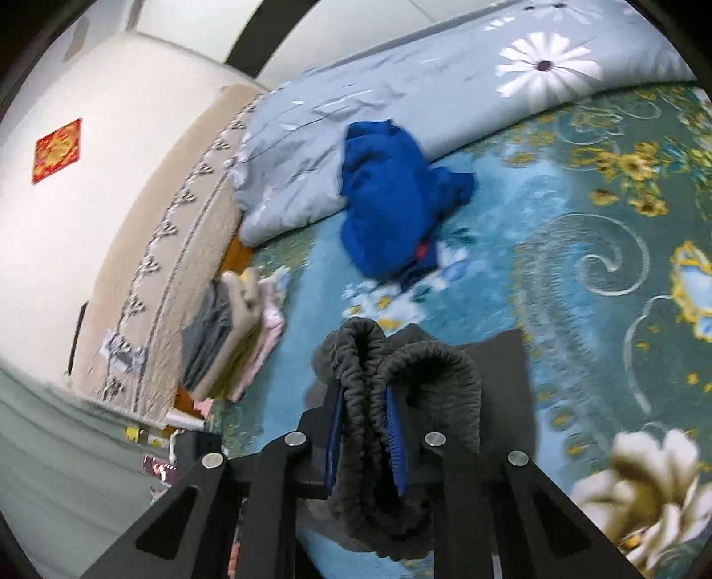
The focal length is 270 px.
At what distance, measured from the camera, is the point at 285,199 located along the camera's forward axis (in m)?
0.777

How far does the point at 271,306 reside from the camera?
0.630 meters

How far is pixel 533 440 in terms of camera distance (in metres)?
0.167

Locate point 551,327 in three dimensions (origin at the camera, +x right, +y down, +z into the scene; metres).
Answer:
(0.166, 0.013, 0.195)

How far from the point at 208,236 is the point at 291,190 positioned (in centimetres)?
45.1

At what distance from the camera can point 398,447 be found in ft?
0.250

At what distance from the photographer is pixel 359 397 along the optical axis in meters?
0.108

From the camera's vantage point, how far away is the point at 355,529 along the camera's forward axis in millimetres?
95

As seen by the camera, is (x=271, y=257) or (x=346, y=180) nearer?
(x=346, y=180)

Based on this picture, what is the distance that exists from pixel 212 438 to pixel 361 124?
1.905ft

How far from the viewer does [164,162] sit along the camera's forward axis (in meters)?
0.850

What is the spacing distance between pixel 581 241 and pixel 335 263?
0.435 meters

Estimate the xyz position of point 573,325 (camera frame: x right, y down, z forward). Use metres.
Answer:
(0.180, 0.011, 0.178)

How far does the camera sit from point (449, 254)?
321mm

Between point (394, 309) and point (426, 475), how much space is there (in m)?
0.305

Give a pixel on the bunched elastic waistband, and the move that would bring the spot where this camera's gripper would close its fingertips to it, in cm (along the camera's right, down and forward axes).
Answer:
(361, 388), offset (-0.1, -0.5, -1.8)

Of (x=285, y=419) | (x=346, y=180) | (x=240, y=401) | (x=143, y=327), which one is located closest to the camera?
(x=285, y=419)

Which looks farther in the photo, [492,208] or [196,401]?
[196,401]

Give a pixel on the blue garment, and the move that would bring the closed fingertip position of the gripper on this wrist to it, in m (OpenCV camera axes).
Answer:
[392, 205], offset (0.042, -0.180, 0.217)
